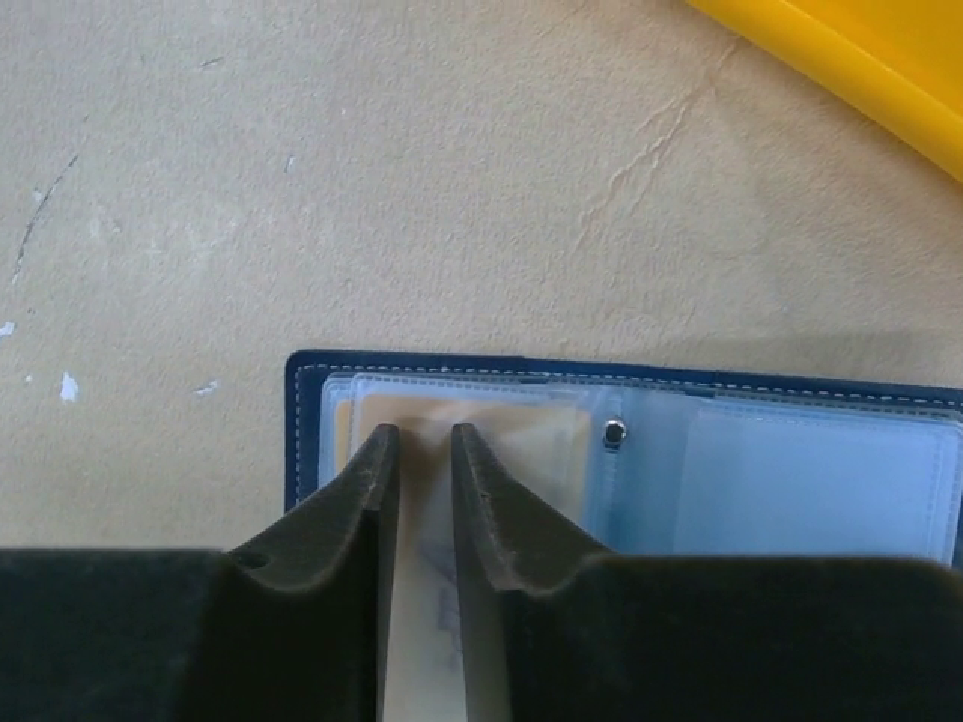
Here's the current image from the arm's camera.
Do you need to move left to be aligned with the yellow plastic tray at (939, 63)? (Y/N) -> N
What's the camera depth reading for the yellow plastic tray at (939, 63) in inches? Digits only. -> 4.1
